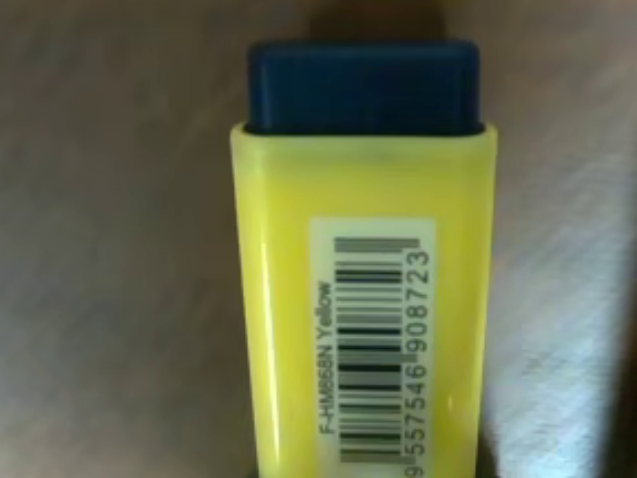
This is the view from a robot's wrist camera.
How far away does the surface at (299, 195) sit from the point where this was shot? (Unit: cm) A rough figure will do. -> 6 cm
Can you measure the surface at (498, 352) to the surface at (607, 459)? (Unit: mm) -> 22 mm
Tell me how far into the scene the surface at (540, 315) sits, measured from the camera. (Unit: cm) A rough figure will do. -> 9 cm
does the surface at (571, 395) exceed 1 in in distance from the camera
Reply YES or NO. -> YES
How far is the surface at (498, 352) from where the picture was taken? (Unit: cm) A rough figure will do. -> 9 cm
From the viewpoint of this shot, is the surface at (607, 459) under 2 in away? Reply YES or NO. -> NO
